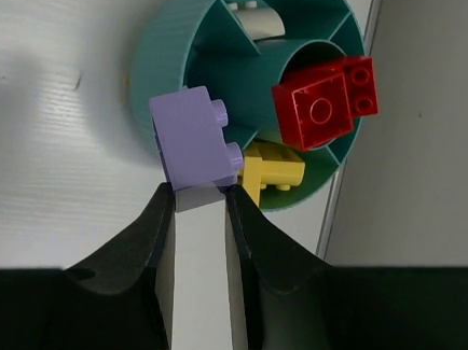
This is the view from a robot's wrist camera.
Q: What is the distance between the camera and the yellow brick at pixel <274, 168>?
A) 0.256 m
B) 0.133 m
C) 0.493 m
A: A)
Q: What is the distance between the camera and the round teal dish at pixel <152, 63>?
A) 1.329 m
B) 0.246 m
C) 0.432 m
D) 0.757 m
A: B)
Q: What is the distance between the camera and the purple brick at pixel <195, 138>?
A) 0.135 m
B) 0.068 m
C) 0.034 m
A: A)
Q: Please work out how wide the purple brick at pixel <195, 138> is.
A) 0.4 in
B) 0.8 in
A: B)
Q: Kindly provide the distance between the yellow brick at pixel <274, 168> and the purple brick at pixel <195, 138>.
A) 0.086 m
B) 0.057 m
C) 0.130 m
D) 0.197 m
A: C)
